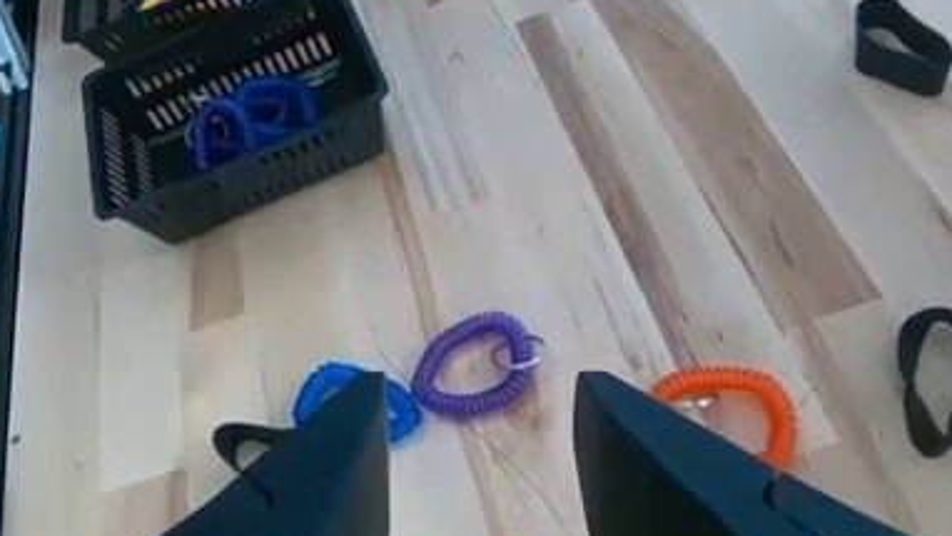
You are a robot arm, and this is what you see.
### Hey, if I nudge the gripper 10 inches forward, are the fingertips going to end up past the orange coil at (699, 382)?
Yes.

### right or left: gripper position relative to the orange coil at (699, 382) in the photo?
Left.

